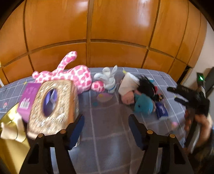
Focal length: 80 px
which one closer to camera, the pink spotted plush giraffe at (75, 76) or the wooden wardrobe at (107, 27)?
The pink spotted plush giraffe.

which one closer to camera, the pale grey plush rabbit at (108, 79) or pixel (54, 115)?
Pixel (54, 115).

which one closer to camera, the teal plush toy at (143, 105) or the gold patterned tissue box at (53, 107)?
The gold patterned tissue box.

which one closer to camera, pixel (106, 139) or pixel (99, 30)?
Pixel (106, 139).

